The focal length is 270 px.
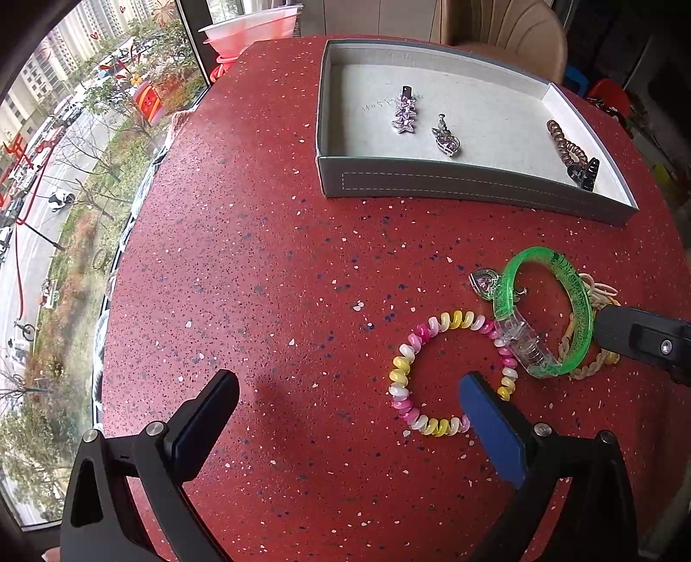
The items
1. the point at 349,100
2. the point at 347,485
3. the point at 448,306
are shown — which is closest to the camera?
the point at 347,485

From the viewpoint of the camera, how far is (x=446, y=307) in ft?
0.45

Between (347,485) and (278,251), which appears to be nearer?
(347,485)

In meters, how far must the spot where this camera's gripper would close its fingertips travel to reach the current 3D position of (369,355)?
0.01

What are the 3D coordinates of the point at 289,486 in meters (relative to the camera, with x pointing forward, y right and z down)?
(0.111, -0.031, 0.099)

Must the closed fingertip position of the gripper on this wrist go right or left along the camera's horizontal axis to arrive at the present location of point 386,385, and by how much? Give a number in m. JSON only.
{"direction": "right", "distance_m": 0.019}

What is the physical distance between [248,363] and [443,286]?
113mm

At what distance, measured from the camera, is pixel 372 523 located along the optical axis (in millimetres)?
104

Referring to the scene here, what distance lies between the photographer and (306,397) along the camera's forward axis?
125 mm

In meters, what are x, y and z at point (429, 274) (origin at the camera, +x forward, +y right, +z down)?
(0.144, 0.045, -0.012)

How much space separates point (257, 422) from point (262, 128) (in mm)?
216

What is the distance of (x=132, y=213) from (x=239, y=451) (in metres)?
0.83

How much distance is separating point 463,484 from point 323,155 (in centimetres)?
19.8

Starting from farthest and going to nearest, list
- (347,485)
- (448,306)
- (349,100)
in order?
(349,100), (448,306), (347,485)

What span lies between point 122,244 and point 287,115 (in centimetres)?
71.0

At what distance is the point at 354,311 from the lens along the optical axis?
13.8 centimetres

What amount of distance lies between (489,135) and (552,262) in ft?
0.42

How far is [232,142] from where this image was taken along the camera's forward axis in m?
0.18

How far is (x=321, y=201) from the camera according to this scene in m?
0.16

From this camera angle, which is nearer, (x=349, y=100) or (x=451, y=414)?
(x=451, y=414)

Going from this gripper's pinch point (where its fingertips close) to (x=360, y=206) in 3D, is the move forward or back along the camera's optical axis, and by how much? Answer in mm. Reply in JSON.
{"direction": "forward", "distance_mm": 26}

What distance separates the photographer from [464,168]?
4.93 inches

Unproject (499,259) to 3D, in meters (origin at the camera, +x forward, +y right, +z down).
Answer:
(0.146, 0.094, -0.022)

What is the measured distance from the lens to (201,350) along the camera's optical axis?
0.13 meters

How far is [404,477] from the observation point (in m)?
0.11

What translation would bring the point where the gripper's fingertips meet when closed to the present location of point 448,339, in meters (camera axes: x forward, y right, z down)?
(0.002, 0.053, -0.011)

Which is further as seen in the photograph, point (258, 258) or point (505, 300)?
point (258, 258)
